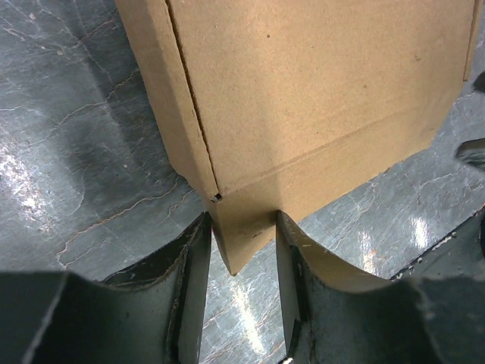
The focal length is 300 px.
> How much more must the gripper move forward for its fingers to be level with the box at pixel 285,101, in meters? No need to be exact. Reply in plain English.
Only counting the approach direction, the box at pixel 285,101 is forward of the fingertip plane by 0.02 m.
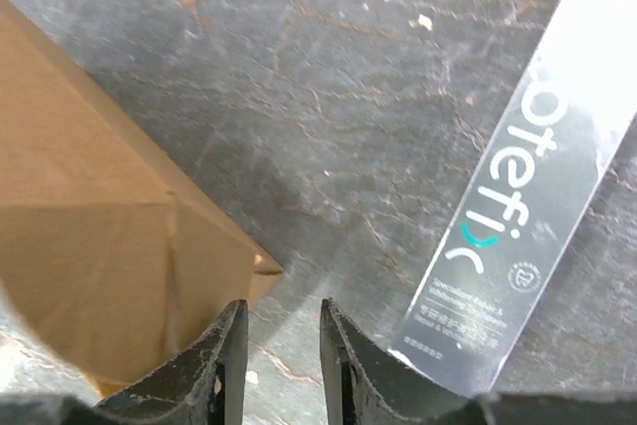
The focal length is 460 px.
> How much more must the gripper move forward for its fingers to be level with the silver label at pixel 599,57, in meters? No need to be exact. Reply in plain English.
Only counting the approach direction, the silver label at pixel 599,57 is forward of the fingertip plane by 0.09 m.
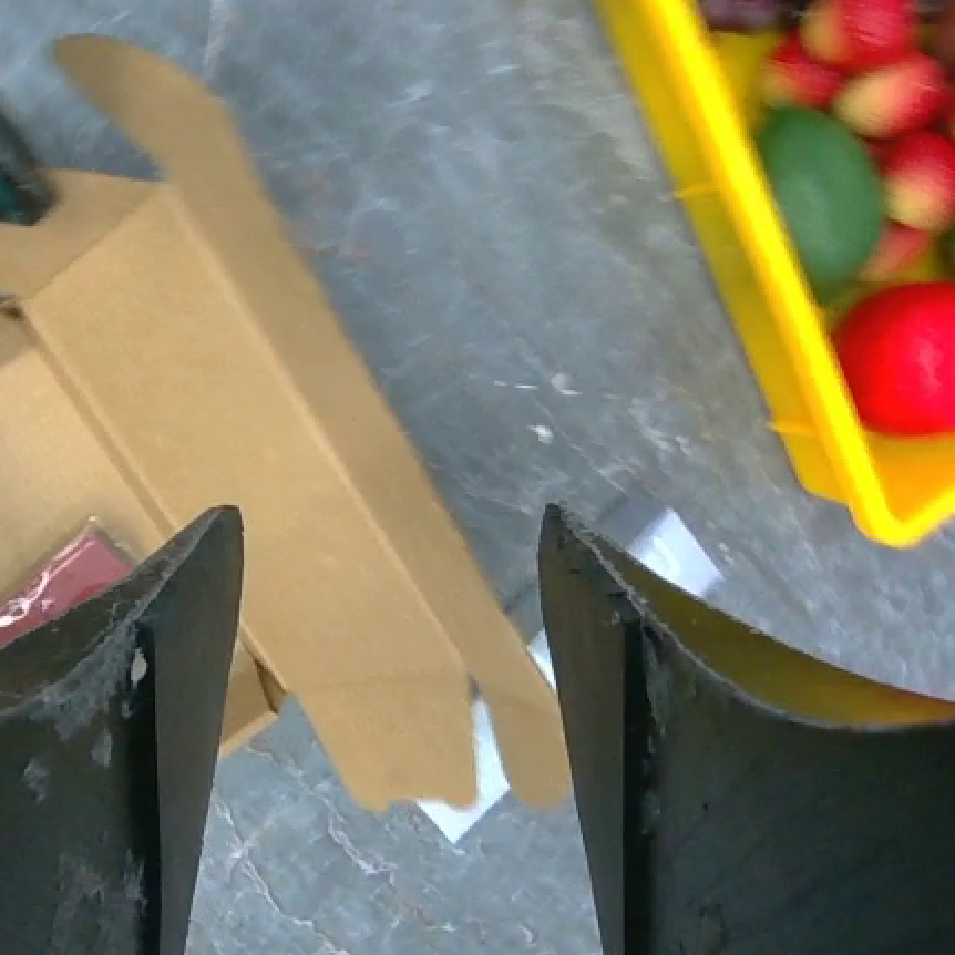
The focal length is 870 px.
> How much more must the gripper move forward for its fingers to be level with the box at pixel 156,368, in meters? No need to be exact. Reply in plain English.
Only counting the approach direction, the box at pixel 156,368 is forward of the fingertip plane by 0.11 m.
